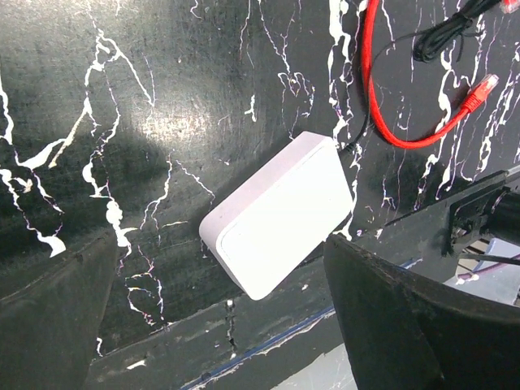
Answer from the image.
Give me the side offset to the red plug at (487,84), measured from the fingertips. Answer in millimetres.

right: 253

How far ahead, along the approach direction, is the red plug at (487,84) from the gripper fingers in millimetres?

213

